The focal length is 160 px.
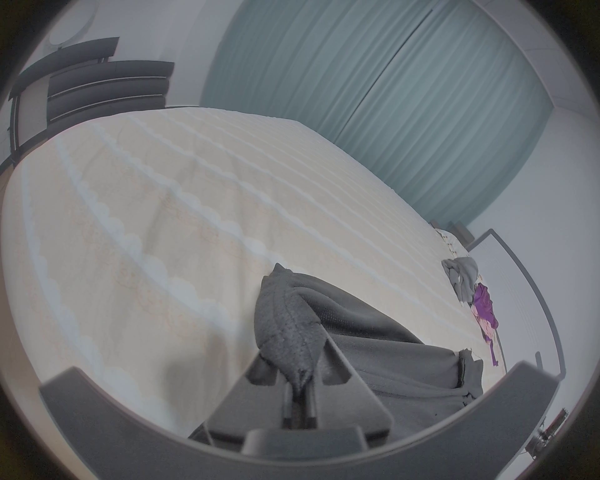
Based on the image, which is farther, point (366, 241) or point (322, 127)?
point (322, 127)

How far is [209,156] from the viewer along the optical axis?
0.720 feet

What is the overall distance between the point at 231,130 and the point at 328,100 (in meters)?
1.313

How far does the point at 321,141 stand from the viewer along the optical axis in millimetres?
880

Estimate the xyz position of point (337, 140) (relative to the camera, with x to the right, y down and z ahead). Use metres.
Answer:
(0.351, -0.913, 1.323)

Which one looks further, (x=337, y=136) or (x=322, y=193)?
(x=337, y=136)

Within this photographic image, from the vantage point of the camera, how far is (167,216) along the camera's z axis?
0.409 feet

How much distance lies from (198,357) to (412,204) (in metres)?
1.863

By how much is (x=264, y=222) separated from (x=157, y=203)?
0.117 meters

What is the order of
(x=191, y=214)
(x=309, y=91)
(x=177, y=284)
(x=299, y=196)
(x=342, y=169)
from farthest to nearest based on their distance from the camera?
(x=309, y=91) > (x=342, y=169) > (x=299, y=196) > (x=191, y=214) > (x=177, y=284)

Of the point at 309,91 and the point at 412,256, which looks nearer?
the point at 412,256

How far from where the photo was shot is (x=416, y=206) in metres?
1.417

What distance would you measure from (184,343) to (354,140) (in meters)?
1.645

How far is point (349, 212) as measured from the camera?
33.9 cm

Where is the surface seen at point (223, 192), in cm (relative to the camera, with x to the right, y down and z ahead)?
(-9.3, -5.9, 18.5)

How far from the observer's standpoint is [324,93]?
3.626 ft

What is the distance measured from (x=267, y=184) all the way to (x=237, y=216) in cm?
9.6

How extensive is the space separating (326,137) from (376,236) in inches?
54.24

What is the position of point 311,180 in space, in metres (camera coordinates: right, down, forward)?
(0.026, -0.132, 0.344)

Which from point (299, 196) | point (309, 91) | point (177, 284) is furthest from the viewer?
point (309, 91)

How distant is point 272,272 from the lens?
15.0 centimetres

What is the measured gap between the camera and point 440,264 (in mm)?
535

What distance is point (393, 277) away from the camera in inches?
10.34
